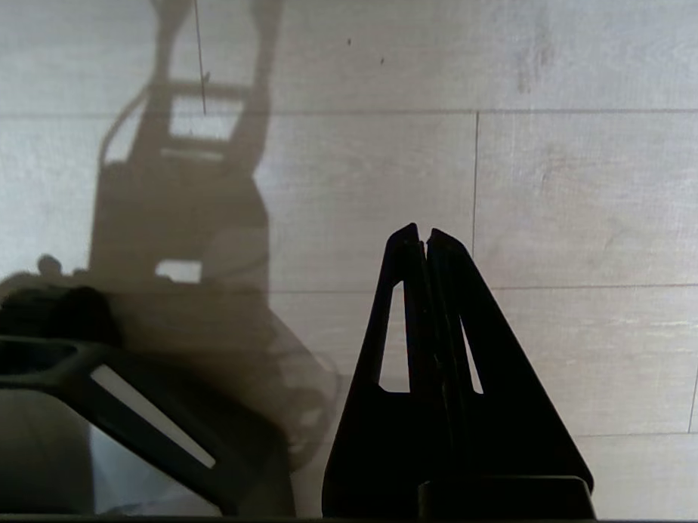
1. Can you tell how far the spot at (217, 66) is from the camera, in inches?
20.6
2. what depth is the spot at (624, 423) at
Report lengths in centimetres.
59.9
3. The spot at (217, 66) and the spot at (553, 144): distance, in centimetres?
37.1
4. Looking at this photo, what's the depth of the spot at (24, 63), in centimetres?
53.4
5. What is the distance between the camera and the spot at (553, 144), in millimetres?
521
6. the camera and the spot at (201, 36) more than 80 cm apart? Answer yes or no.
No.
